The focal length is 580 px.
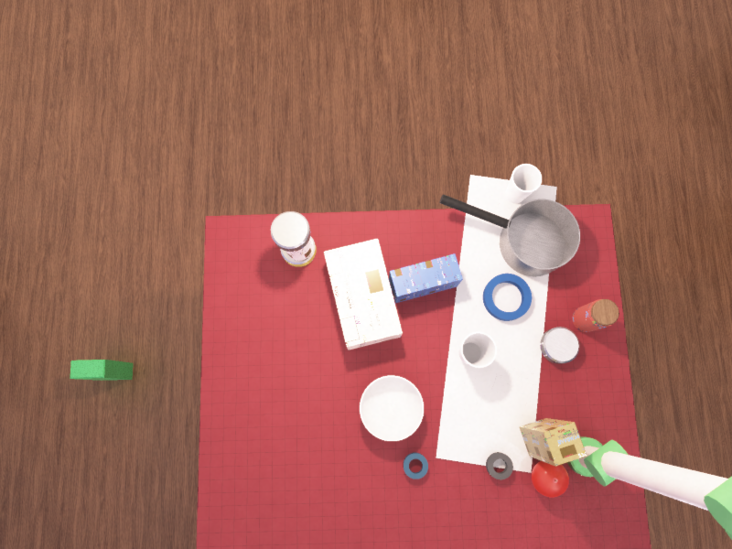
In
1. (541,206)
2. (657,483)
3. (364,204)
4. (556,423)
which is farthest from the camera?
(364,204)

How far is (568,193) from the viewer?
246.7cm

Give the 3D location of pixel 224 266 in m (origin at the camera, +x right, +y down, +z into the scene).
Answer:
(-0.351, -0.019, 1.448)

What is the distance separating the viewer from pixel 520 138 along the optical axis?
2519mm

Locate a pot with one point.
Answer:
[532,234]

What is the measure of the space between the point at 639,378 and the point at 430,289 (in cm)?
138.5

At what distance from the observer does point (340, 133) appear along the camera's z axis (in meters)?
2.533

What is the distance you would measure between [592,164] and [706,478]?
1.887 metres

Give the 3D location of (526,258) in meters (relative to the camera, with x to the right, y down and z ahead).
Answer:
(0.395, -0.039, 1.437)

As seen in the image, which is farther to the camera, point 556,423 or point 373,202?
point 373,202

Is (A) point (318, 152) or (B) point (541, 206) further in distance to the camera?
(A) point (318, 152)

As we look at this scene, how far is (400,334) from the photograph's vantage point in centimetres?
133.3

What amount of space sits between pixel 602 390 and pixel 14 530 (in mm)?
2190

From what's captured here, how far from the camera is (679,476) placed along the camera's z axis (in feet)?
2.933

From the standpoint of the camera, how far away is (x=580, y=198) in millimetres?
2462

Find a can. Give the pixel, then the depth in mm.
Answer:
[290,231], 1264 mm

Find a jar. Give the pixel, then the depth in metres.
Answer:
[596,316], 1.279 metres

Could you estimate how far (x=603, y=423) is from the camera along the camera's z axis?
1.363 metres

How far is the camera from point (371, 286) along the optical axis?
1.338 m

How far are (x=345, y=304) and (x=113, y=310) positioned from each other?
1445 millimetres
